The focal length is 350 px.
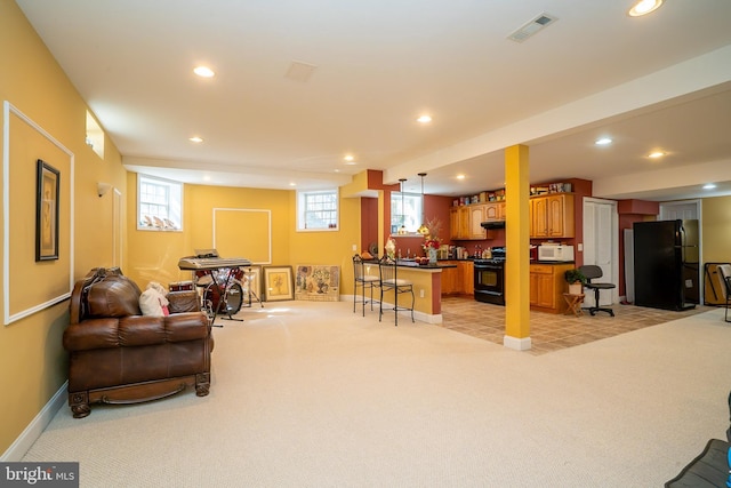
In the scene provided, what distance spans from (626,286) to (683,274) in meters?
1.08

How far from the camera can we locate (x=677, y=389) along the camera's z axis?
3029mm

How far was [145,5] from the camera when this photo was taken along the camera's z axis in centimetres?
208

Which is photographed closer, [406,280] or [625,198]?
[406,280]

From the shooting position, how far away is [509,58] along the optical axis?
2699 millimetres

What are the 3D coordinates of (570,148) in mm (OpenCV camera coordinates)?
(2806, -1313, 4742)

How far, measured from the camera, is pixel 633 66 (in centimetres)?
282

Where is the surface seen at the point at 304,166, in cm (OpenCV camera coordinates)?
(-111, -142, 632)

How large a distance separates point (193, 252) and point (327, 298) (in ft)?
9.76

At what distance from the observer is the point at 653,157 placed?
5.29 meters

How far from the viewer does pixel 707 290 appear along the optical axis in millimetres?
7375

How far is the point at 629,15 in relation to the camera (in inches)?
86.0

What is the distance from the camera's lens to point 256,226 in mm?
7820

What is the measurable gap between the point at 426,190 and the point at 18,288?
23.7 ft

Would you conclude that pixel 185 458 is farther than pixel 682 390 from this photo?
No

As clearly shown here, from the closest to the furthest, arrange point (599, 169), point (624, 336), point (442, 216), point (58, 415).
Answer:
point (58, 415) → point (624, 336) → point (599, 169) → point (442, 216)

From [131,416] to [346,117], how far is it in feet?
11.1

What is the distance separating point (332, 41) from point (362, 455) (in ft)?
8.98

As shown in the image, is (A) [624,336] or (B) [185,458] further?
(A) [624,336]

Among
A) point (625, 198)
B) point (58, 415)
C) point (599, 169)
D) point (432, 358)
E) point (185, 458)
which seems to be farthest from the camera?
point (625, 198)

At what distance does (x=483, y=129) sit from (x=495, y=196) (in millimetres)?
4150

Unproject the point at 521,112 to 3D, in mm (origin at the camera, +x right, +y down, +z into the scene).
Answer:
(1698, -1430, 3773)

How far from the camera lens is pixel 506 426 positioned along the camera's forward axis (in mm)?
2375
